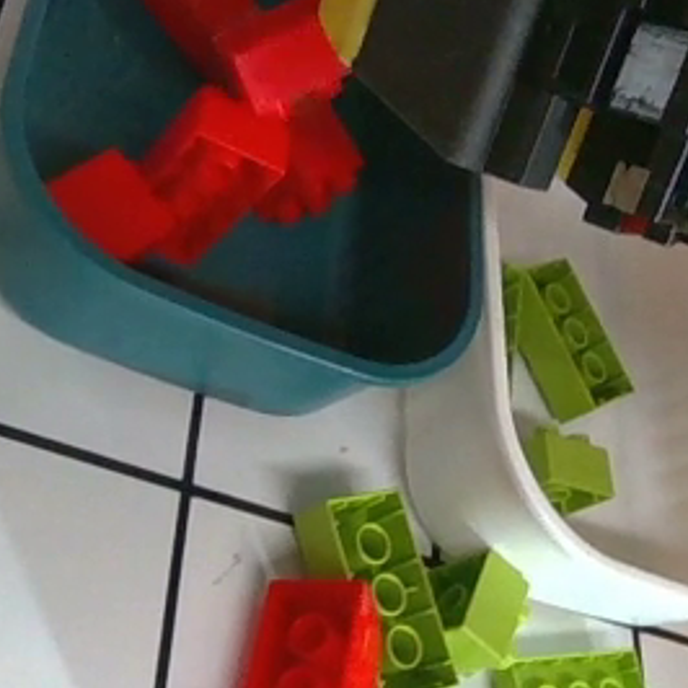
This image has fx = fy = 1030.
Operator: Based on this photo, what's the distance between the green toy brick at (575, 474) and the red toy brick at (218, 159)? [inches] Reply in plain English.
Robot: The actual distance between the green toy brick at (575, 474) and the red toy brick at (218, 159) is close to 6.9 inches.
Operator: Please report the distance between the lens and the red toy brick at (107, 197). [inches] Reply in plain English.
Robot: Relative to the camera, the red toy brick at (107, 197) sits at a depth of 12.2 inches.
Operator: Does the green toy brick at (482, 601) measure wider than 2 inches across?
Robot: No
